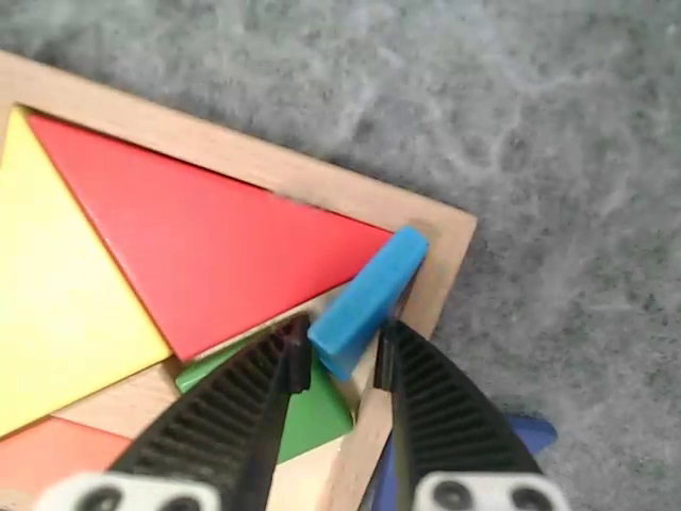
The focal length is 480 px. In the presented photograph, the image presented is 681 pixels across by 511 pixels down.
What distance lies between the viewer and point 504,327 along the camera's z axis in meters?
0.14

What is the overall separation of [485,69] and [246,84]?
60 mm

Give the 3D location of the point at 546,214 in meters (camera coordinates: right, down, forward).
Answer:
(0.056, -0.010, 0.130)

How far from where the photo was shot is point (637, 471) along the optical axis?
0.15 meters

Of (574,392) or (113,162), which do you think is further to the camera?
(574,392)

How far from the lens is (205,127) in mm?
114

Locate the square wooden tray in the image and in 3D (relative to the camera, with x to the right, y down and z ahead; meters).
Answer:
(442,266), at (0.027, 0.004, 0.124)

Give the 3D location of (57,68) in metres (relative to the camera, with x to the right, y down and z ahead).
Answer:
(-0.069, -0.045, 0.120)

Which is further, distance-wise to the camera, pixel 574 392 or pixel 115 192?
pixel 574 392

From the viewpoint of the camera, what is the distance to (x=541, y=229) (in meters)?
0.13

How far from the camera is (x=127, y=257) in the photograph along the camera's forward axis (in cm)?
12.1

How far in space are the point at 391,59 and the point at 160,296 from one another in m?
0.08

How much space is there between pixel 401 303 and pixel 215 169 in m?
0.06

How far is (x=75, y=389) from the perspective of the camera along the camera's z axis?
129 mm

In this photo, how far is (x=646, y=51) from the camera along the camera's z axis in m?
0.12

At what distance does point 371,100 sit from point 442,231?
3.8 centimetres

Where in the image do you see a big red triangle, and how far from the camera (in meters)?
(202, 240), 0.120 meters

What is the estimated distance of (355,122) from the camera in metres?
0.12

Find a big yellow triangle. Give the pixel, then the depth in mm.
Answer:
(64, 309), 124 mm
